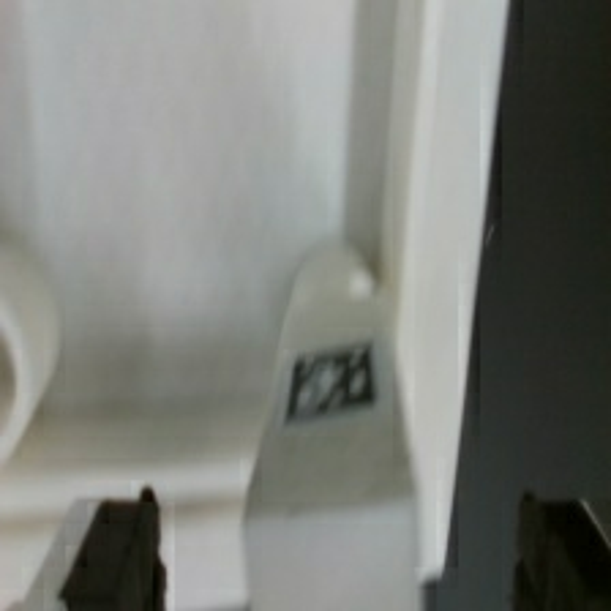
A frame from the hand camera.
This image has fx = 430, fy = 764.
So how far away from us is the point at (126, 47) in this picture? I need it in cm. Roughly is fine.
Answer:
14 cm.
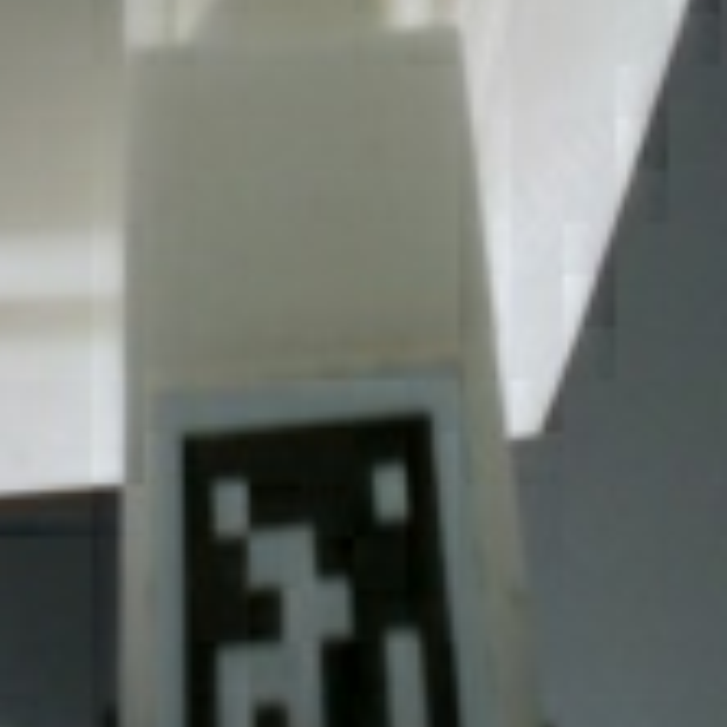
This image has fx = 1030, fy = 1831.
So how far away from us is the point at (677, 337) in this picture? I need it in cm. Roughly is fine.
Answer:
21 cm.
